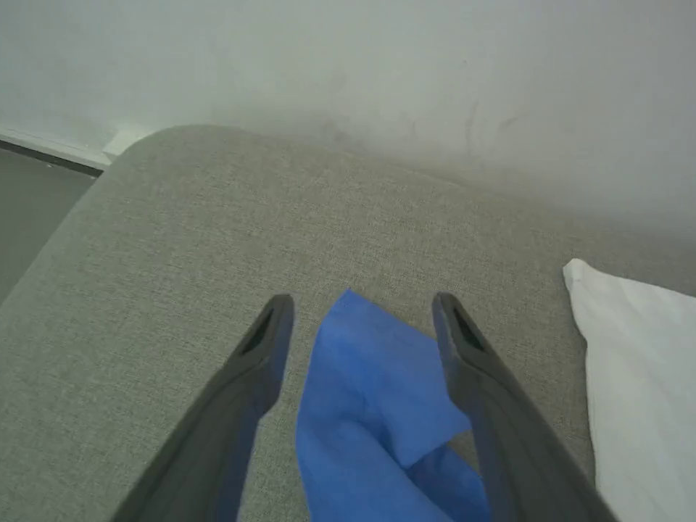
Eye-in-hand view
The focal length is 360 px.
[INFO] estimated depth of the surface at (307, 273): 26.4 centimetres
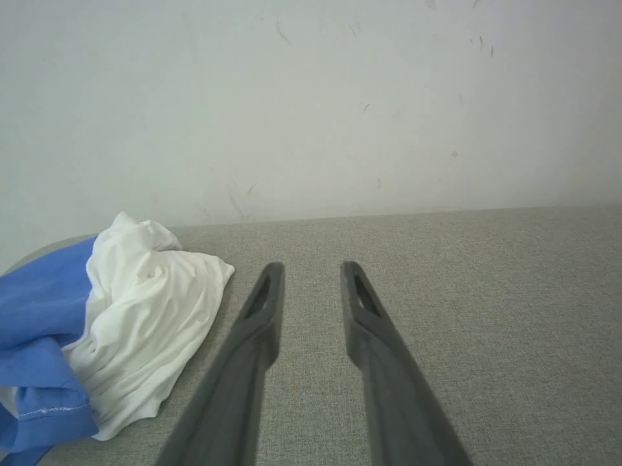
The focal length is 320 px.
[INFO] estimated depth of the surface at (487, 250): 35.2 centimetres
